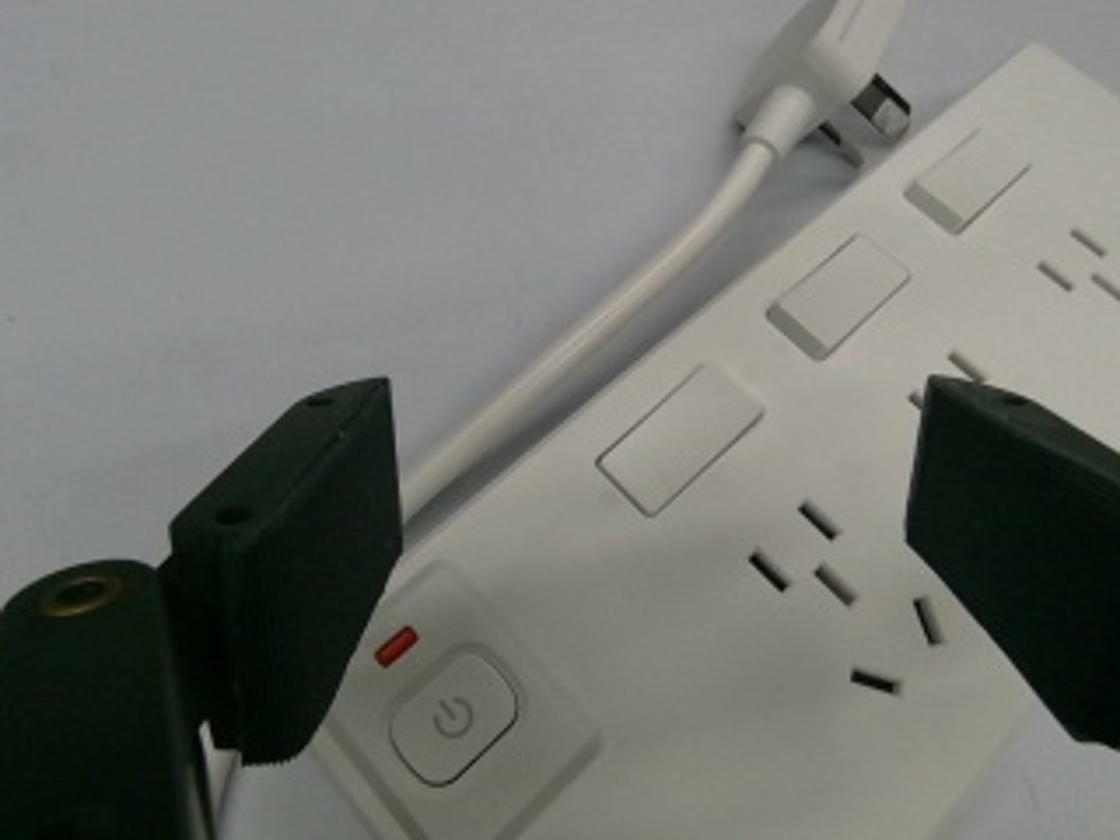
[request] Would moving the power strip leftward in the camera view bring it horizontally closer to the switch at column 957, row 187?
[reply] no
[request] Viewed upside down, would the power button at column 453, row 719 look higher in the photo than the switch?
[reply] yes
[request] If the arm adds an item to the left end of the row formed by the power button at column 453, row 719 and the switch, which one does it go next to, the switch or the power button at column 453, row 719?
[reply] the power button
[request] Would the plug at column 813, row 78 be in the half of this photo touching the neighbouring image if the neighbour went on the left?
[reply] no
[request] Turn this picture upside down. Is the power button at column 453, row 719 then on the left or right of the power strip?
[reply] right
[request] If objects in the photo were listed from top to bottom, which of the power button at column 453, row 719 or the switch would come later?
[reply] the power button
